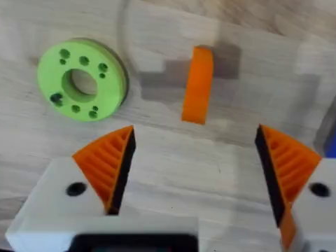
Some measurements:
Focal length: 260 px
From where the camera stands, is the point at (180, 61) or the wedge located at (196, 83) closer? the wedge located at (196, 83)
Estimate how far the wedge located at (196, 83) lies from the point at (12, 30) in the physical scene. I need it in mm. 206 millimeters
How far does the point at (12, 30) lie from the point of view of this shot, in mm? 278 millimeters
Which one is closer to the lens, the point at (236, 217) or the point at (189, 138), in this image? the point at (189, 138)
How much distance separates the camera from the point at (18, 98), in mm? 317 millimeters
